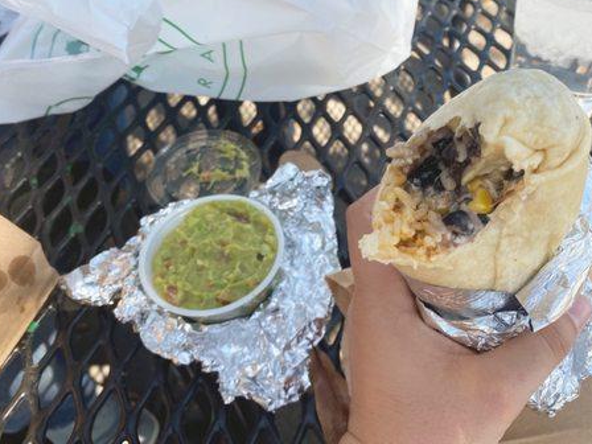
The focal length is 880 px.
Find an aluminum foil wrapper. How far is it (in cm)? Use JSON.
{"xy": [257, 336], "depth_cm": 45.1}
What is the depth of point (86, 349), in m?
0.433
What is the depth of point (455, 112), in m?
0.338
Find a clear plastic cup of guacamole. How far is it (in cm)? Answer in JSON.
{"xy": [213, 258], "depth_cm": 46.1}
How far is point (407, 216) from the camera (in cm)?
34.8
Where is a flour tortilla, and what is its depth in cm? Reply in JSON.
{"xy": [527, 210], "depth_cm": 33.5}
